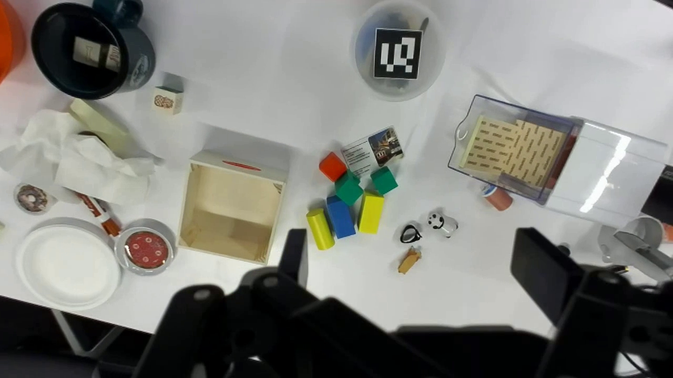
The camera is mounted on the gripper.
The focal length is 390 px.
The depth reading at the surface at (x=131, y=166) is 0.532 m.
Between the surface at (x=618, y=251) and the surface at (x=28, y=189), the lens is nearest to the surface at (x=28, y=189).
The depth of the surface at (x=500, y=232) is 0.638 m.
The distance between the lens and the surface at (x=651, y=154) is 0.459 m.
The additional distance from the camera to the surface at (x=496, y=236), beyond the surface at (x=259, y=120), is 0.084 m.
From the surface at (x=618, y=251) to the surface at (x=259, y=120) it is 0.600 m.
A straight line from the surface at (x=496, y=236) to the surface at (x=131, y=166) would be 0.568 m long.
